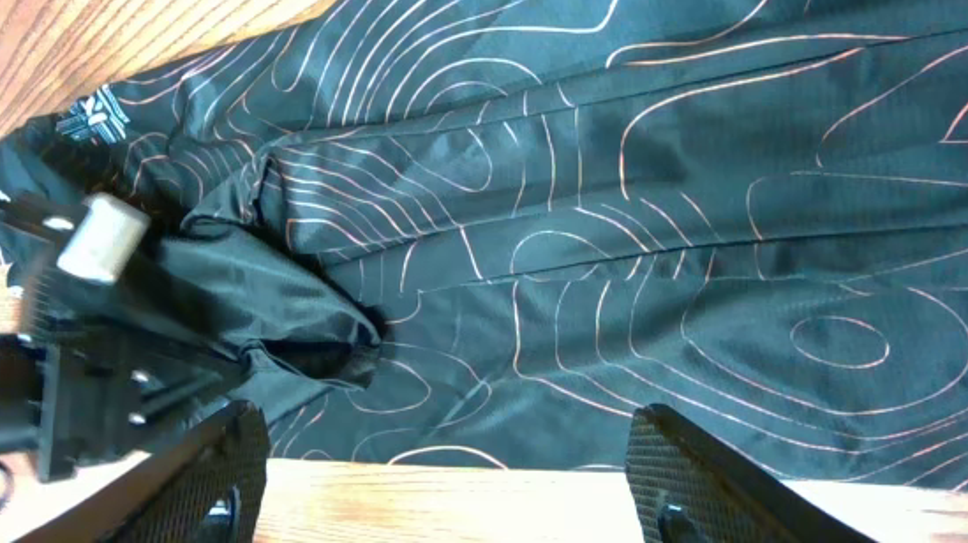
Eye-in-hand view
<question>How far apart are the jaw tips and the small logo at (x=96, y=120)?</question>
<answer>Approx. 317 mm.</answer>
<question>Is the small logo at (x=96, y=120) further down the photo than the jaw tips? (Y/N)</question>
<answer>N.</answer>
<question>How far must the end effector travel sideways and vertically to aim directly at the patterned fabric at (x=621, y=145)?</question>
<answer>Right: 61 mm / up: 13 mm.</answer>
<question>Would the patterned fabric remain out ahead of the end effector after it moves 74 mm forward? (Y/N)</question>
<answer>Y.</answer>
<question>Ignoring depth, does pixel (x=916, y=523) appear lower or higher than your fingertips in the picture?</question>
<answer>Lower.</answer>
